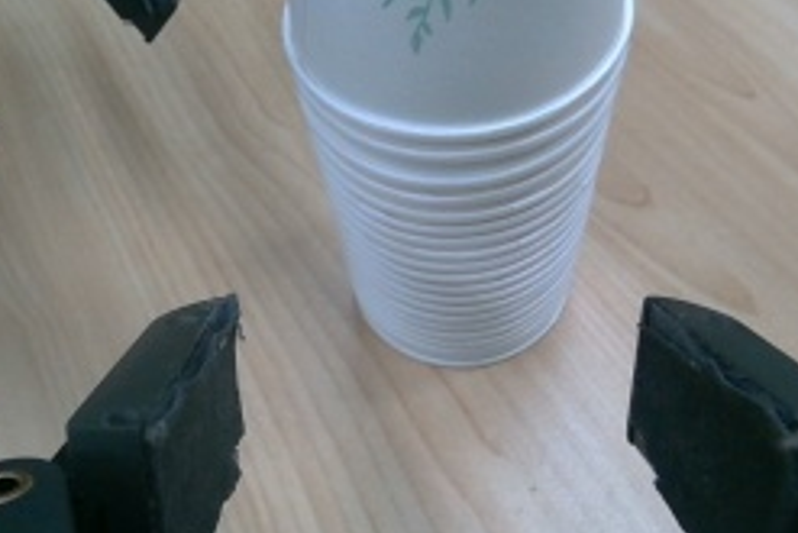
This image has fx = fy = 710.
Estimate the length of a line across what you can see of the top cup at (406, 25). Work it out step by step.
Physical span ≈ 6.0 cm
Endpoints: (292, 25), (618, 25)
Span in pixels = 618 - 292 = 326 px
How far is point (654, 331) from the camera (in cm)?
9.1
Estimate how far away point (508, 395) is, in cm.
21.9
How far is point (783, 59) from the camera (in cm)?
27.0
